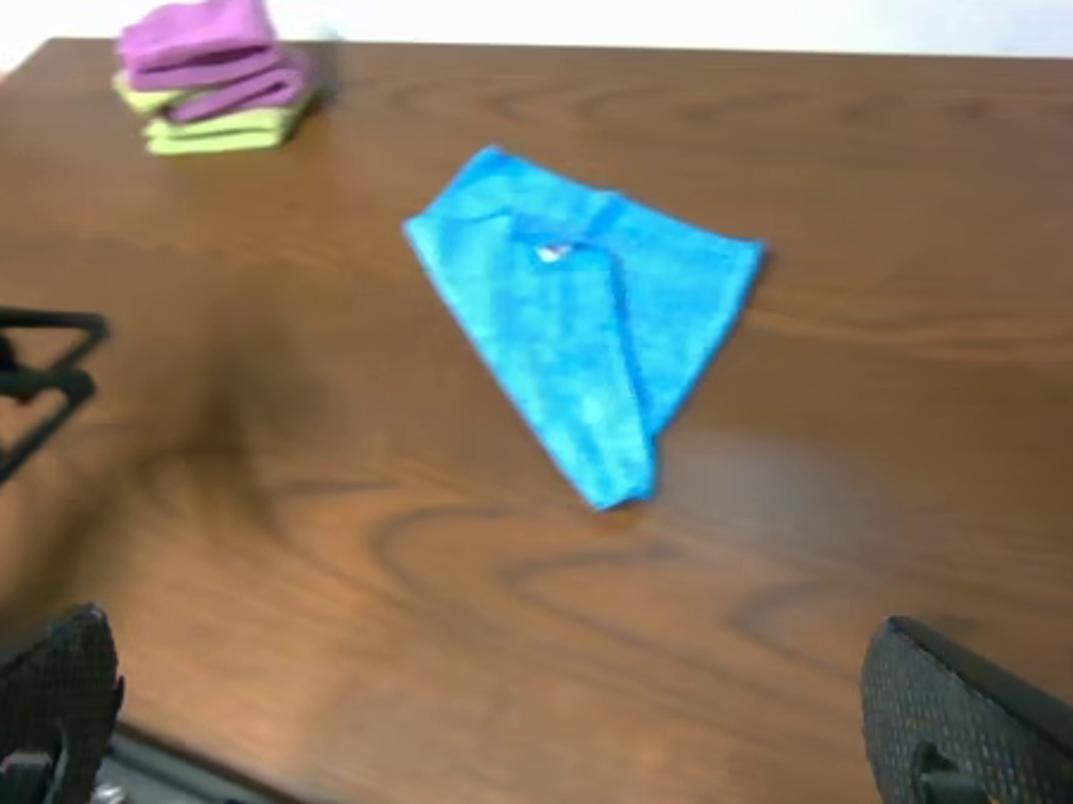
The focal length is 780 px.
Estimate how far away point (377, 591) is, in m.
0.50
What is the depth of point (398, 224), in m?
0.70
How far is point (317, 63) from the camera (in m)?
0.89
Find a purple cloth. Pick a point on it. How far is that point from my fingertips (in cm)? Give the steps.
Where the fingertips would meet: at (481, 675), depth ≈ 9.5 cm
Purple cloth: at (191, 29), depth ≈ 73.6 cm
Forward = object depth − fingertip depth = 73.6 − 9.5 = 64.1 cm
Right of the fingertips ≈ -28.0 cm
Down from the fingertips ≈ -38.2 cm
Distance = √(forward² + right² + down²) = √(64.1² + (-28.0)² + (-38.2)²) = 79.7 cm
